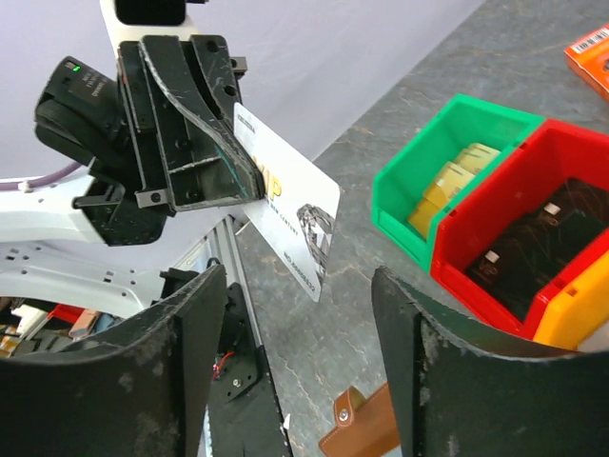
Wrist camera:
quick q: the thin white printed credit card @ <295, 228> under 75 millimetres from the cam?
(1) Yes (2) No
2

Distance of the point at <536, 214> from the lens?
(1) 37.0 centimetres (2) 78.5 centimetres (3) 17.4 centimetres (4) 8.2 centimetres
1

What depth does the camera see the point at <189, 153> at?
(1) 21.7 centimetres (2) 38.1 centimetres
1

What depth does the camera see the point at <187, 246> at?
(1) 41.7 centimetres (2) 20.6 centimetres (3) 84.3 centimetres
3

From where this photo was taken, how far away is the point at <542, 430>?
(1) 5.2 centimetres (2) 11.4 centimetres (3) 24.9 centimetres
1

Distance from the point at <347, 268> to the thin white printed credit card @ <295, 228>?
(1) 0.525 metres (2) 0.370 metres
2

